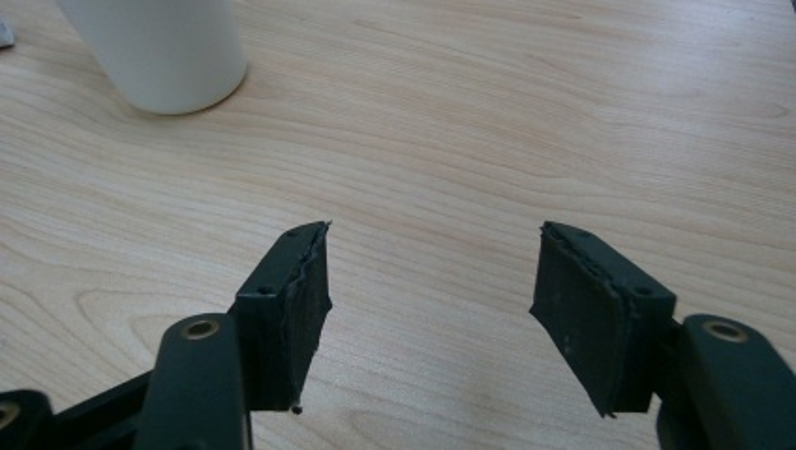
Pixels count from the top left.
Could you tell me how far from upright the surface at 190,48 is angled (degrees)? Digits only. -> 0
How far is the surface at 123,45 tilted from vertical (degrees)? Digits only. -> 1
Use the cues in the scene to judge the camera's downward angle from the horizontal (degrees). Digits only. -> 55
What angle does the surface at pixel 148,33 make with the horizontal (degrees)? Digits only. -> 87
